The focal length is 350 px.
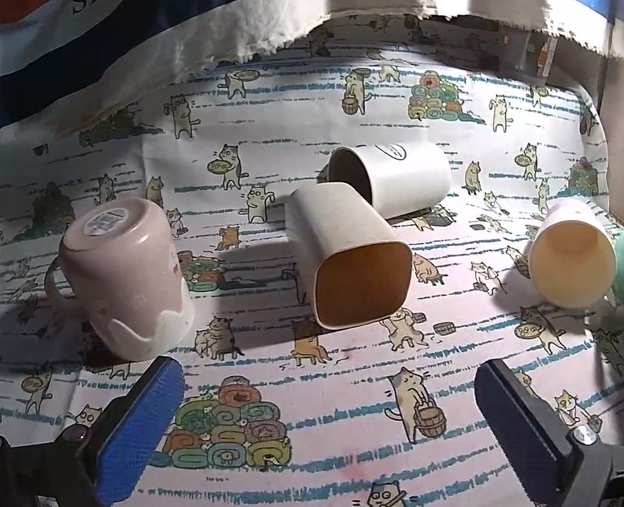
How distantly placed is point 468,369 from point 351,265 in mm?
105

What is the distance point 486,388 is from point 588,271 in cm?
20.2

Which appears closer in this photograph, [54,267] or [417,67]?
[54,267]

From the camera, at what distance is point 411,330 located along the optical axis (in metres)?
0.235

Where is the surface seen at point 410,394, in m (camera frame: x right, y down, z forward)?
(0.060, 0.086, 0.192)

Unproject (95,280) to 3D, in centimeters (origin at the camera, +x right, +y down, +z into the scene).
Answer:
(-12.8, 1.5, 17.5)

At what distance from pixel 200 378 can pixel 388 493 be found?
0.447 feet

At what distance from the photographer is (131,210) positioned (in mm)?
206

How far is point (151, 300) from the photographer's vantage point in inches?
7.93

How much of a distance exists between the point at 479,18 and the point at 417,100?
28.7 cm

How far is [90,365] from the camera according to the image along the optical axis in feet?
0.692

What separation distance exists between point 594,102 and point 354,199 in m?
0.470

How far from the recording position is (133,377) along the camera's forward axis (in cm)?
20.6

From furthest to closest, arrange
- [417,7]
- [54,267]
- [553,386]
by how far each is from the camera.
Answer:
[417,7] > [54,267] > [553,386]

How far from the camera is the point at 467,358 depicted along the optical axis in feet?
0.687

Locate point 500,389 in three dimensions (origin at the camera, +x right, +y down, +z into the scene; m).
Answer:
(0.055, 0.040, 0.085)

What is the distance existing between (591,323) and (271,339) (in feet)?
0.889

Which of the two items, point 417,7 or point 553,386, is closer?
point 553,386

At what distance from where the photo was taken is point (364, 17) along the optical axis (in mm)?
426

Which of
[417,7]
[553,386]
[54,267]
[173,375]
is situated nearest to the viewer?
[173,375]

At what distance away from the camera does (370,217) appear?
9.24 inches

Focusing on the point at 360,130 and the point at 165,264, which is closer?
the point at 165,264

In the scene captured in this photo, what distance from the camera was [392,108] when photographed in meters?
0.368
